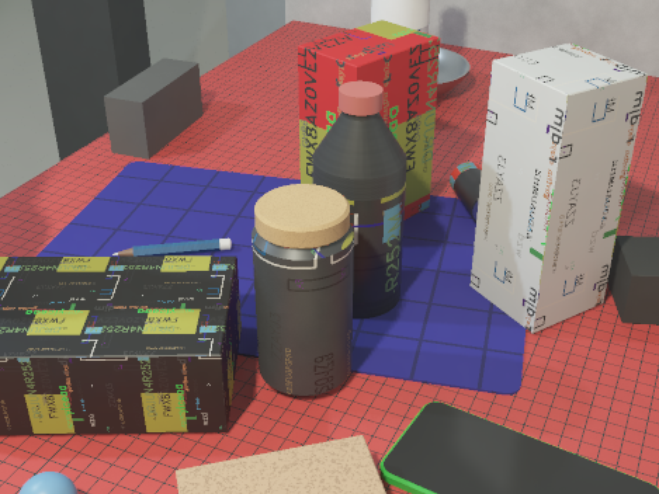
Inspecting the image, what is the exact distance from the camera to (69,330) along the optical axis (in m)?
0.543

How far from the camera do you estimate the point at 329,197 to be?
543 mm

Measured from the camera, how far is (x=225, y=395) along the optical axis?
54.5cm

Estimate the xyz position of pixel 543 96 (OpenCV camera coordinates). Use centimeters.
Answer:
(13.8, -9.7, 55.9)

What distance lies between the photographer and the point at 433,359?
61.4 cm

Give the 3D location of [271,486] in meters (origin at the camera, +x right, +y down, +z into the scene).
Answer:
(-0.031, 0.130, 0.480)

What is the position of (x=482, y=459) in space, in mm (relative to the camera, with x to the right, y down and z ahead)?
(92, 128, 524)

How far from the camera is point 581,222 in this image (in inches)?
23.88

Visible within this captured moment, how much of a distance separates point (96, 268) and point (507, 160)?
29.1cm

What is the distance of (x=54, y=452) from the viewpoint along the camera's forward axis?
0.545 m

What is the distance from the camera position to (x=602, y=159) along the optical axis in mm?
587

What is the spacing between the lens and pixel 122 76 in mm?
1805

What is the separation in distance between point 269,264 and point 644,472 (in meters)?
0.260

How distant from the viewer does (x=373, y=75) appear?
2.204ft

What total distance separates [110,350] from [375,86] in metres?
0.246

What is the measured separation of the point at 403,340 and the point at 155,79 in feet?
1.413
